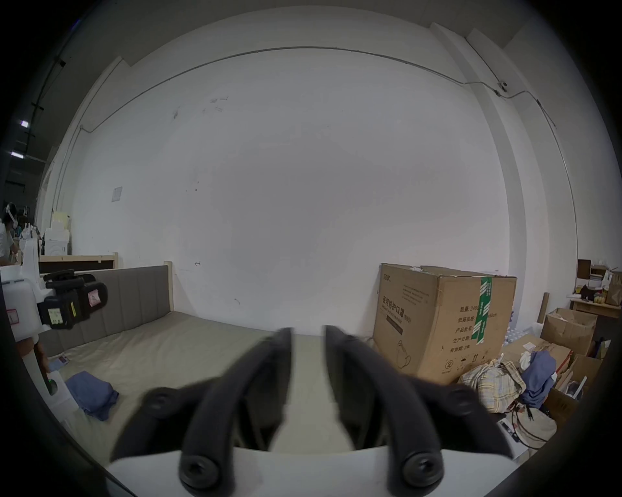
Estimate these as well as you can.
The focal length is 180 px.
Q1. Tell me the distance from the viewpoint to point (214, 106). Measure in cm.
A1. 121.7 centimetres

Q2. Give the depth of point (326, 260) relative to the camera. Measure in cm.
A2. 117.4 centimetres

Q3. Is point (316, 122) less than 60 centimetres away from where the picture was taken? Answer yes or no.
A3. no

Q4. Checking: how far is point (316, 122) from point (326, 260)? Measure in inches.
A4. 40.1 inches

